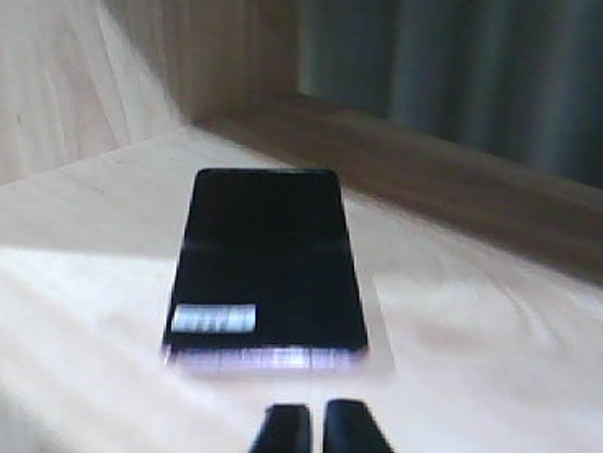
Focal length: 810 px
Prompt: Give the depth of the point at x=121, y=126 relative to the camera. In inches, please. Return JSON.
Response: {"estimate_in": 18.5}

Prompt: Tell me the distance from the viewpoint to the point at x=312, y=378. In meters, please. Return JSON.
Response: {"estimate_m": 0.304}

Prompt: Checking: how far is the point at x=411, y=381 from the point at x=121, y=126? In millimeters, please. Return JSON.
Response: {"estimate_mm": 246}

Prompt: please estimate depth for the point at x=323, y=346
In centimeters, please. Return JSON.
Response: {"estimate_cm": 30.5}

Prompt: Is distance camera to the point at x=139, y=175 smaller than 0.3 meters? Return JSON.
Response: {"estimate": false}

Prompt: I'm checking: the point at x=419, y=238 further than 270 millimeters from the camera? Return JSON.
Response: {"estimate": true}

